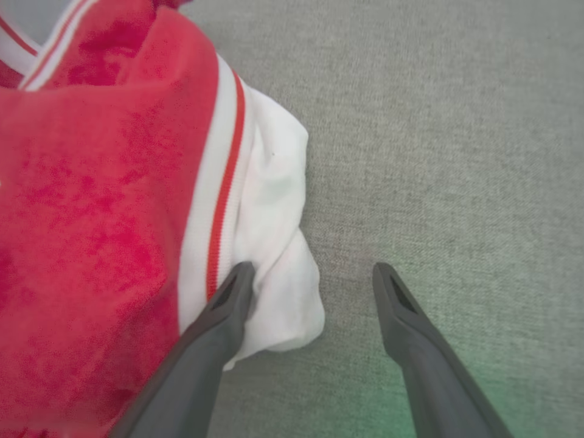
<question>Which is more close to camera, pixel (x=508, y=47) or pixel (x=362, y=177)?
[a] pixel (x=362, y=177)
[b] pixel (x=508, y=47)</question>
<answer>[a] pixel (x=362, y=177)</answer>
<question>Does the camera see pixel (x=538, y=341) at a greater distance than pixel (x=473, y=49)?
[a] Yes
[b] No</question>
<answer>[b] No</answer>
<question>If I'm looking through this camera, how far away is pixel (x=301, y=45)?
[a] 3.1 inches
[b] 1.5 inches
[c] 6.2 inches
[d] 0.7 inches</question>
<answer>[c] 6.2 inches</answer>
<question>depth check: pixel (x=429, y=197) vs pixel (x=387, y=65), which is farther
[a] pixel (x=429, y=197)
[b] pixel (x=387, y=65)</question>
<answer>[b] pixel (x=387, y=65)</answer>
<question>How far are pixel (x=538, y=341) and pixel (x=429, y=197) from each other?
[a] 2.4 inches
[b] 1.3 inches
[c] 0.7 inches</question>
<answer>[a] 2.4 inches</answer>
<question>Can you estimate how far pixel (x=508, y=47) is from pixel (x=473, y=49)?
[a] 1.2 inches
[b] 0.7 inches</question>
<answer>[b] 0.7 inches</answer>
